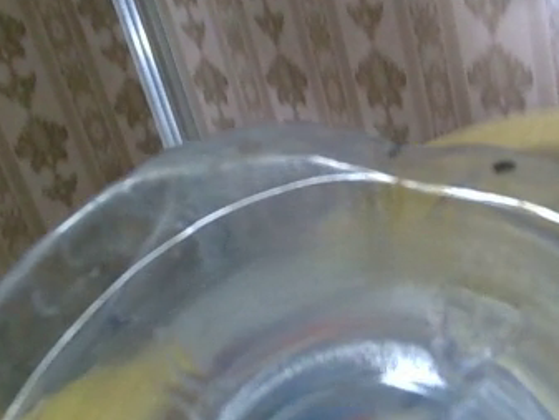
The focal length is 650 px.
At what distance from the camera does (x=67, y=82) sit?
84.4cm

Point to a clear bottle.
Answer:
[382,324]

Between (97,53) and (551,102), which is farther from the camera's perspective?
(97,53)

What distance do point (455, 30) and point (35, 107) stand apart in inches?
20.41

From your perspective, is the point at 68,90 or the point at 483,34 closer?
the point at 483,34

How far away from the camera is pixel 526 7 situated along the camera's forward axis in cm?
53.1

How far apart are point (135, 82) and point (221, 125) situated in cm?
13.0

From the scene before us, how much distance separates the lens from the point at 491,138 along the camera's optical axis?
0.481 metres

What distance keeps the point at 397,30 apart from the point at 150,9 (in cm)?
38.4

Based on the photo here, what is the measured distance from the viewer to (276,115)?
0.827 metres

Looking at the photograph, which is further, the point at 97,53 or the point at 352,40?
the point at 97,53

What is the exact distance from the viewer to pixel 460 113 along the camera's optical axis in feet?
2.085

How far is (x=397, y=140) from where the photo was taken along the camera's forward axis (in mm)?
709

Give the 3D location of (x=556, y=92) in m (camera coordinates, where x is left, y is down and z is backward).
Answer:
(-0.249, -0.105, -0.551)

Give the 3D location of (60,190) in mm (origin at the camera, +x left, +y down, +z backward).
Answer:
(273, -27, -861)

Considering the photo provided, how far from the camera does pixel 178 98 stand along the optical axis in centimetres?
92.5

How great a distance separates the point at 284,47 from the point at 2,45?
0.328 m

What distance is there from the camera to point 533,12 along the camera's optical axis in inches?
20.83
